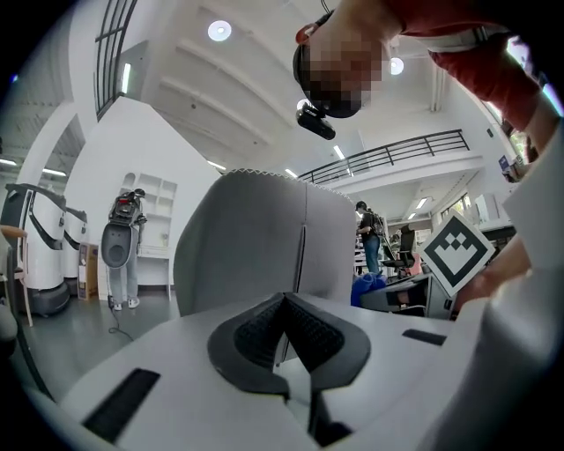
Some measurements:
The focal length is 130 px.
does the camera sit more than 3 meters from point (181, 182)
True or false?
False.
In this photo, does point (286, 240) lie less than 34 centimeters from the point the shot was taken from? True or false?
True.
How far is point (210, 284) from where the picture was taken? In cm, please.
16.1
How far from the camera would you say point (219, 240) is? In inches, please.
6.5
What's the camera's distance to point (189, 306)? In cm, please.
16.4
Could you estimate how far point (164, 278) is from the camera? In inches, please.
66.8
